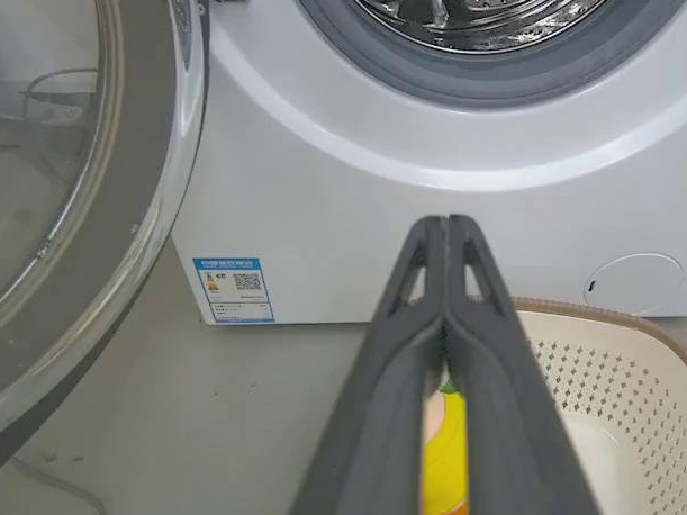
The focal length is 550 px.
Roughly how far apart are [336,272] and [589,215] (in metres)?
0.276

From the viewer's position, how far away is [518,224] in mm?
538

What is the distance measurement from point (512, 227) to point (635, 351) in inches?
6.66

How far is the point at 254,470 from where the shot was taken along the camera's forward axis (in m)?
0.603

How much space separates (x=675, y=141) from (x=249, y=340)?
0.533m

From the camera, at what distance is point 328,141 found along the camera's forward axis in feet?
1.653

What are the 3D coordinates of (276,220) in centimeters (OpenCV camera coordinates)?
(-6.6, -3.7, 56.7)

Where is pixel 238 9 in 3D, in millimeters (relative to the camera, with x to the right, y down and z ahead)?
(-83, -195, 435)

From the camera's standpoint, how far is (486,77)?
0.457 m

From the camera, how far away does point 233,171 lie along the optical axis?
1.733 feet

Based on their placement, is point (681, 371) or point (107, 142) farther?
point (681, 371)

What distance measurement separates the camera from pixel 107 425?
66.4cm

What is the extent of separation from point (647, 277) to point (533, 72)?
0.952 ft

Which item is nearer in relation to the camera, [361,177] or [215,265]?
[361,177]

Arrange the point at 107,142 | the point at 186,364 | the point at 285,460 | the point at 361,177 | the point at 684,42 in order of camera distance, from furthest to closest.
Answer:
the point at 186,364 → the point at 285,460 → the point at 361,177 → the point at 684,42 → the point at 107,142

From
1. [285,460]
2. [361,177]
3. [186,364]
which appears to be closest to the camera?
[361,177]

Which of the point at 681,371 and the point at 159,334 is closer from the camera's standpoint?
the point at 681,371

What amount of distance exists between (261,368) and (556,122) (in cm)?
43.7

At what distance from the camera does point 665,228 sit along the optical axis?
0.522 m

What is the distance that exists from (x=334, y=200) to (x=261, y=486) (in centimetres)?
29.2

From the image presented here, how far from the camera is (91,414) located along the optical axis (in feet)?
2.221

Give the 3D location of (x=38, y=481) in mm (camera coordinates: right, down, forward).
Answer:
(-299, 222, 630)

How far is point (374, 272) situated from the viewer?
610 millimetres
